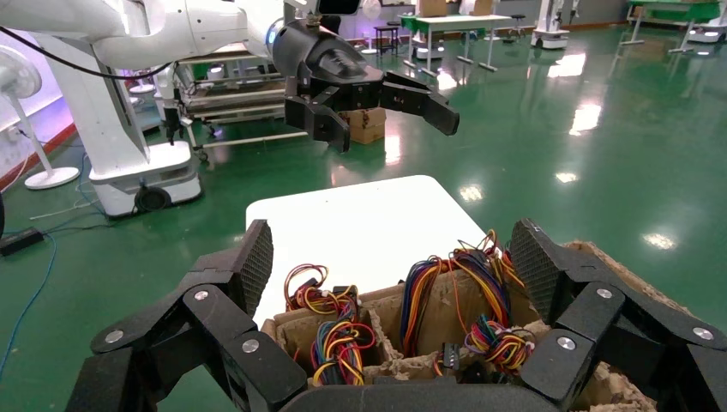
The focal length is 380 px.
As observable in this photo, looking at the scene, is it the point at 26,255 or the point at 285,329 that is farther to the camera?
the point at 26,255

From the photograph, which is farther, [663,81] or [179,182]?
[663,81]

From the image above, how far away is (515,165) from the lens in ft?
8.09

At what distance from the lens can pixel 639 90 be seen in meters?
3.61

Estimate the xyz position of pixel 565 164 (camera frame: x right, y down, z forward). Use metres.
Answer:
(1.313, -0.303, 2.450)

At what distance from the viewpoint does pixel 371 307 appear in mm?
396

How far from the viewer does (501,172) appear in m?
2.40

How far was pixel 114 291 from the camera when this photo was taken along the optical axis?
162.1 cm

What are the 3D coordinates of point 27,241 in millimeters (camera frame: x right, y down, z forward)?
(-1762, 162, 1924)

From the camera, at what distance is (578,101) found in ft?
11.26

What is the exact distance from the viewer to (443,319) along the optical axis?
1.411ft

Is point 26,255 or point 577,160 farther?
point 577,160

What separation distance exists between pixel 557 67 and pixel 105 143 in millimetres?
4617

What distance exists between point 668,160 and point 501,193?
1.24 metres

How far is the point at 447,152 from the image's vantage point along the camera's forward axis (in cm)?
266.3

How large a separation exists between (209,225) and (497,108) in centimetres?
262.1

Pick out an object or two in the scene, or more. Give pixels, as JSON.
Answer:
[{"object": "wires", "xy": [480, 284]}]

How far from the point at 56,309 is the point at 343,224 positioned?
4.669 ft
